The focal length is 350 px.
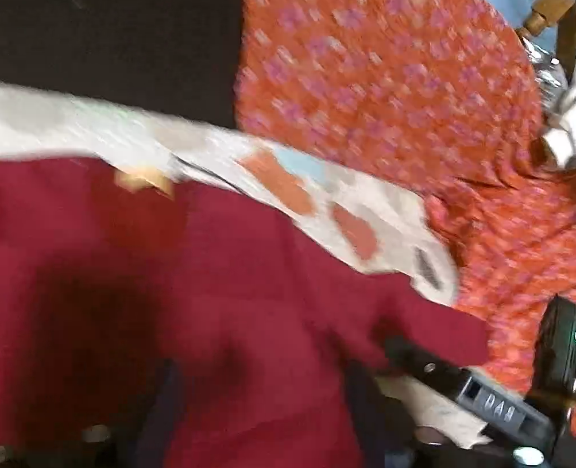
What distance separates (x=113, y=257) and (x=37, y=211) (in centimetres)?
6.8

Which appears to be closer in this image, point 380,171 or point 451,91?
point 451,91

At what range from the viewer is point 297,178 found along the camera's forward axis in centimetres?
46.9

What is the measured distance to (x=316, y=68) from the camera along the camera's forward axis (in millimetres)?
400

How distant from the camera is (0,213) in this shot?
0.18 meters

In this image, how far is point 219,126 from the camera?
0.43m

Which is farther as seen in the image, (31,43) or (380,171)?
(380,171)

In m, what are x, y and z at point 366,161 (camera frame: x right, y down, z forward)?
(0.127, -0.119, 0.560)

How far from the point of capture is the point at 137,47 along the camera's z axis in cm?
31.3

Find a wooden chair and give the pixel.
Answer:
(569, 2)

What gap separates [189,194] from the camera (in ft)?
1.03

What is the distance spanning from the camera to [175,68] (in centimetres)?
34.8

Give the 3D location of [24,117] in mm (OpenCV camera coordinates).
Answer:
(-242, -121, 253)

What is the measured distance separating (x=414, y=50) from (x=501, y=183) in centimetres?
41.2

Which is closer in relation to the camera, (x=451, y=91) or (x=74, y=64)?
(x=74, y=64)

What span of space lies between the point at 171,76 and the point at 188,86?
0.080ft

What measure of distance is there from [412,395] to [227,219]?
0.22m

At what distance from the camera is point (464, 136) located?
1.799 ft
